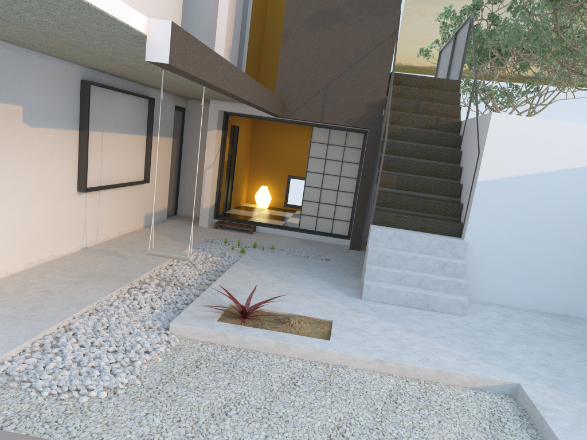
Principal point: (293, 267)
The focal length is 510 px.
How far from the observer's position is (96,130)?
20.6 ft

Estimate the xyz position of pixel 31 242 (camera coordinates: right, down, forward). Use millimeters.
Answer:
(-2769, -273, 5355)

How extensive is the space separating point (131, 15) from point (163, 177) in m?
5.98

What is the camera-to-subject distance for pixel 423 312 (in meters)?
5.54

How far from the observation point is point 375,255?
598 cm

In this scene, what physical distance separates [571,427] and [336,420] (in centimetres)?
160

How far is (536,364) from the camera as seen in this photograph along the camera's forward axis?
14.7ft

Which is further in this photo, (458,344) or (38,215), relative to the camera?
(38,215)

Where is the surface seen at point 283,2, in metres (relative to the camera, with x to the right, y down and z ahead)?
(-0.22, -5.78, 11.01)

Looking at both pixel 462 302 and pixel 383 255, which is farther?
pixel 383 255

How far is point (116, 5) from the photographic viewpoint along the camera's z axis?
2.79 meters

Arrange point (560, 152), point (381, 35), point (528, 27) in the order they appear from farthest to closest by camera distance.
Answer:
1. point (528, 27)
2. point (381, 35)
3. point (560, 152)

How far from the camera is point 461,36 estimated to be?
868 centimetres

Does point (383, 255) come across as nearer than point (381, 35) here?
Yes

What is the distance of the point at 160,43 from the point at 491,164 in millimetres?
4185

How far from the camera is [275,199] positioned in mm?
11993

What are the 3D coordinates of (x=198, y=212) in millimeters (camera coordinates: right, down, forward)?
(-1860, -1083, 9862)

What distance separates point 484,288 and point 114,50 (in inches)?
190

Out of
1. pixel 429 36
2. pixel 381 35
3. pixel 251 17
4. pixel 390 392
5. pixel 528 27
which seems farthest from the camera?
pixel 429 36

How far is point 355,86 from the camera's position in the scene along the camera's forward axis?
794cm

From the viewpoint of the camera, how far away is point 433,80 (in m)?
8.03

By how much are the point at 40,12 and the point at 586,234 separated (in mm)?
5902

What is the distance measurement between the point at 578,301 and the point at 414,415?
149 inches
